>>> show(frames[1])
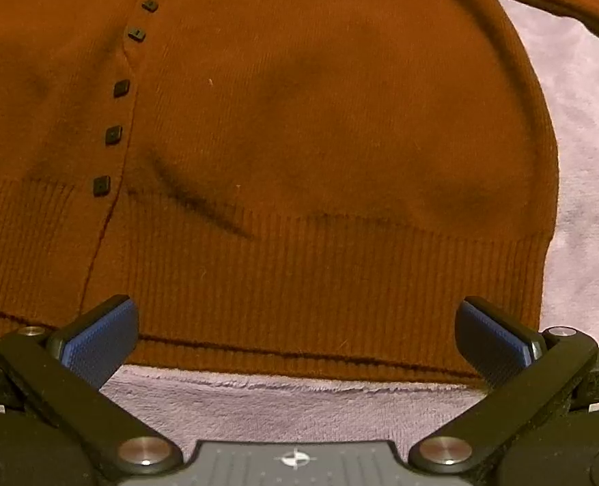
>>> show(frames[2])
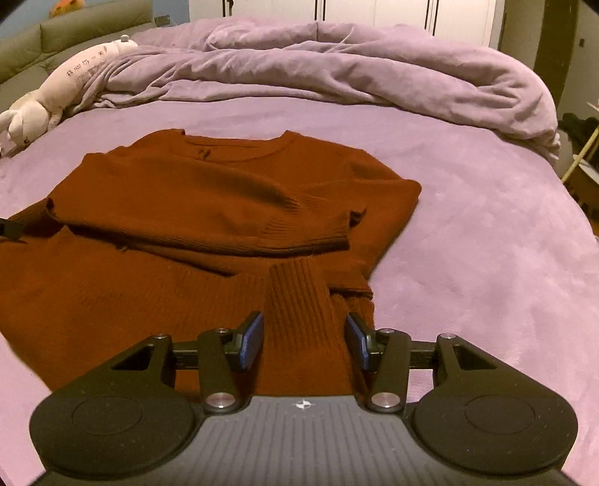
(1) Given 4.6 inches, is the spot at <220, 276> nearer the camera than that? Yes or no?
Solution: no
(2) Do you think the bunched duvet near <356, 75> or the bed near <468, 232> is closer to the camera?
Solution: The bed is the nearer one.
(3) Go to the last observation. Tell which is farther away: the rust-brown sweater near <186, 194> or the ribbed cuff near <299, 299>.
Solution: Looks like the rust-brown sweater.
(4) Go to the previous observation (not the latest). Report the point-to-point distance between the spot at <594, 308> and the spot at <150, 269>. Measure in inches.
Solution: Approximately 9 inches.
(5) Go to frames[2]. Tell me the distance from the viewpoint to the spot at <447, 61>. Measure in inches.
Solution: Close to 17 inches.
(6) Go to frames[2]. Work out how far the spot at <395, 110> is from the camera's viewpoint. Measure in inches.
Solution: It's roughly 18 inches from the lens.
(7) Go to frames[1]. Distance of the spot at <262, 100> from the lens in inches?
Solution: Its depth is about 10 inches.
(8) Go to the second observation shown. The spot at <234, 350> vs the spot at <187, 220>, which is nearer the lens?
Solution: The spot at <234, 350> sits closer.
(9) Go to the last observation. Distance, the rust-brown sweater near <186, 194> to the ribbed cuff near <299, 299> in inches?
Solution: Just about 7 inches.
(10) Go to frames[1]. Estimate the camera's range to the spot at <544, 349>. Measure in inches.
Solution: About 4 inches.
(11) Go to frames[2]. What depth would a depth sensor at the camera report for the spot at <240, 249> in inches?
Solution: Its depth is about 8 inches.
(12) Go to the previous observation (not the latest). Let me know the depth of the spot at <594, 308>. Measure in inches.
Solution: Depth: 9 inches.
